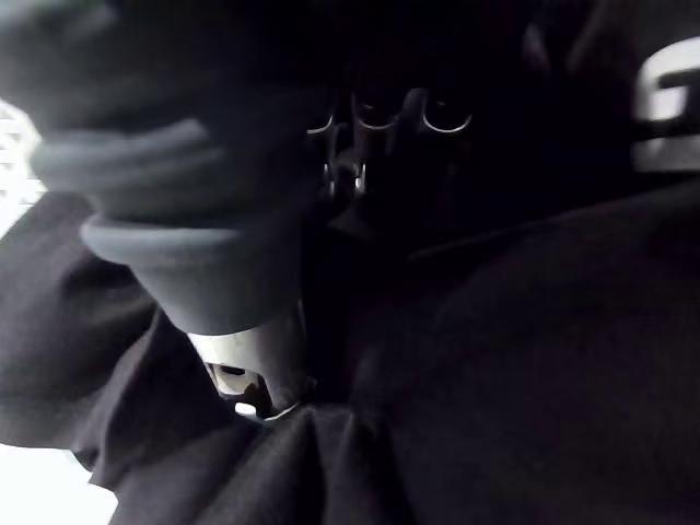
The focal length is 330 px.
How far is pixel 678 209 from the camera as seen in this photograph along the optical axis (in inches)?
3.44

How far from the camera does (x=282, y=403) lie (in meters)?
0.08

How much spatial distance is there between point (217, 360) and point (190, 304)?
0.01 meters

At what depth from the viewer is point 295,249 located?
64 mm

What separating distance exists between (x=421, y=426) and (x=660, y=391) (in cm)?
5.6

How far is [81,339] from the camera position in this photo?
0.09 m

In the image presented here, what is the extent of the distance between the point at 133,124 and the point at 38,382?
3.58 inches

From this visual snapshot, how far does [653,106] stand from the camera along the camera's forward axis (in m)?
0.08

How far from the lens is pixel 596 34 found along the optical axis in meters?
0.07

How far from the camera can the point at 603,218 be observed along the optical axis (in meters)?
0.09

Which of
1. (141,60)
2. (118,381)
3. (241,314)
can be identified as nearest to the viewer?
(141,60)

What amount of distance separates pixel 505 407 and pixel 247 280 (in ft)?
0.23

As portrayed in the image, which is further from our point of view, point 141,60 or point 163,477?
point 163,477

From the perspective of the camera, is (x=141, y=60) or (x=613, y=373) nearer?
(x=141, y=60)

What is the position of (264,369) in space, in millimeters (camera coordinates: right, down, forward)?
(-17, 21, 72)

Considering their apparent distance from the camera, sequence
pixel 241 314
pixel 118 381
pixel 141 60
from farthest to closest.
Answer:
pixel 118 381 > pixel 241 314 > pixel 141 60

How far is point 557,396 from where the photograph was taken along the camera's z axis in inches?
3.21

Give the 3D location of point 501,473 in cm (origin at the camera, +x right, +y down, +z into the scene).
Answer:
(3.7, 4.6, 7.7)

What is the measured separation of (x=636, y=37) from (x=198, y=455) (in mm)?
142

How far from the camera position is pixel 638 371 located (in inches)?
3.11

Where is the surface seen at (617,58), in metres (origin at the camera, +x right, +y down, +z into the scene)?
(0.064, -0.050, 0.075)

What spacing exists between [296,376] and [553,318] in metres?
0.07

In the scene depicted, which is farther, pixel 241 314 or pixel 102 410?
pixel 102 410
